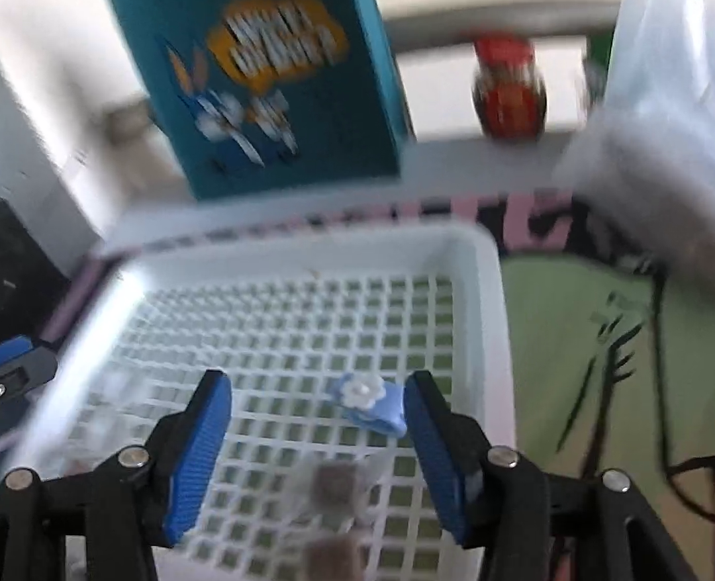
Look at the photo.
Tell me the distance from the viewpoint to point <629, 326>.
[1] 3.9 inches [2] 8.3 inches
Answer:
2
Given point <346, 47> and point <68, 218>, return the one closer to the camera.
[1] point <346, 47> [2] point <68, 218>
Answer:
1
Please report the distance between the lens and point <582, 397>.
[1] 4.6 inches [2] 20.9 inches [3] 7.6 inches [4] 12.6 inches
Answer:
3
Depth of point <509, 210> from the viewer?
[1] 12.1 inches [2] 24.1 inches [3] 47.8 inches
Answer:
1
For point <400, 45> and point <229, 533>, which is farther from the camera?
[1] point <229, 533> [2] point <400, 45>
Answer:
2
